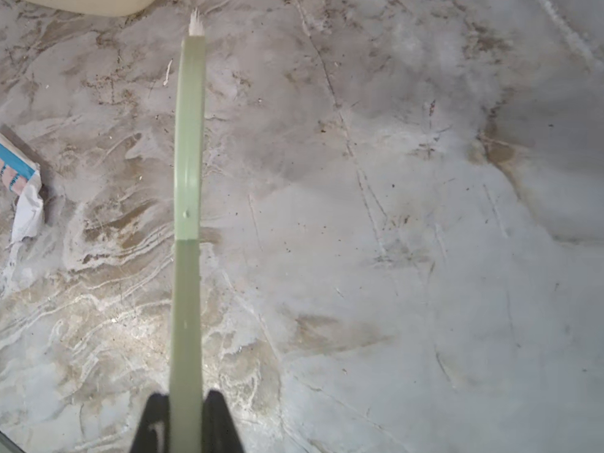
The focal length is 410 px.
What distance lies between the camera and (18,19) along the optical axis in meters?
0.29

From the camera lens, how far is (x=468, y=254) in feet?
0.91

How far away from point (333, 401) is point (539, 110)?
199 millimetres

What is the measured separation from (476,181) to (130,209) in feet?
0.74

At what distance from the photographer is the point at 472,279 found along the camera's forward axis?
0.911 feet

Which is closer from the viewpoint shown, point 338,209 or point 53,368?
point 338,209

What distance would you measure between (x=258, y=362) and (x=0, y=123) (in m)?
0.28

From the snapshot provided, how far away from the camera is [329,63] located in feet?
0.91

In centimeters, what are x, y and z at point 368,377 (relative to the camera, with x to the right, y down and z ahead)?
(3.5, 8.4, 28.4)

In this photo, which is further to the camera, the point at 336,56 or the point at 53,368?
the point at 53,368

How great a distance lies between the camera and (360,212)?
0.920 ft

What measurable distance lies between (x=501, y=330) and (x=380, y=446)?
0.309 ft

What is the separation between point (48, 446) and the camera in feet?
1.00

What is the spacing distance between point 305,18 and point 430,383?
0.23m

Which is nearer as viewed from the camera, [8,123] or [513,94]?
[513,94]

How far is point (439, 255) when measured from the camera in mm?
278

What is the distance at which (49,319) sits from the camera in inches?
11.84

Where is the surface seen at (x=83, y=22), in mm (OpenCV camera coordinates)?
(-176, -156, 291)

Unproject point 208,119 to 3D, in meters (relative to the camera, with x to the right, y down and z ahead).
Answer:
(-0.067, -0.071, 0.285)

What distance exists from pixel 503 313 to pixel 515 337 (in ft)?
0.04

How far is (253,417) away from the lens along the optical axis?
290 millimetres
